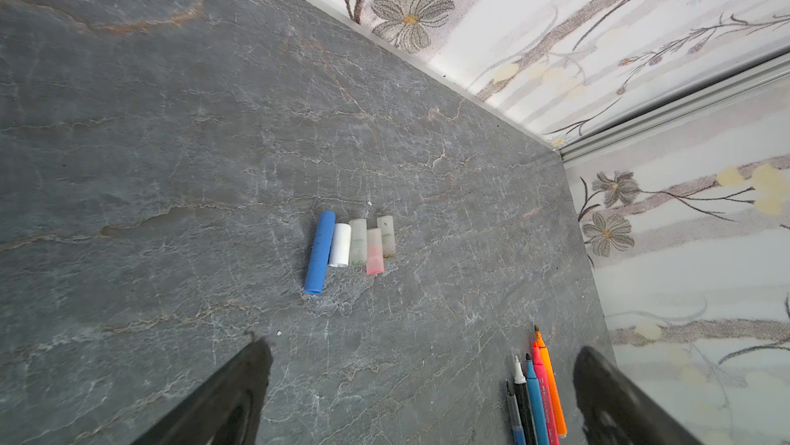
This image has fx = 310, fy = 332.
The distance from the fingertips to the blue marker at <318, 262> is 0.151 m.
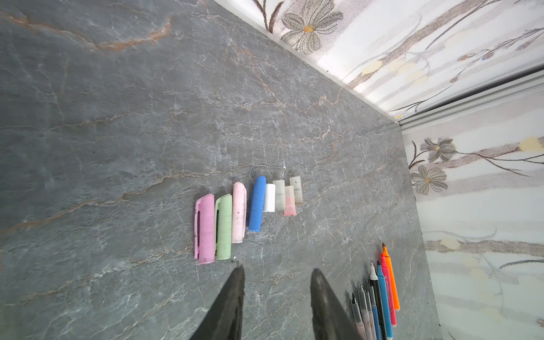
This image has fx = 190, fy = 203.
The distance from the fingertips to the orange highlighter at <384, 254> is 0.392 m.
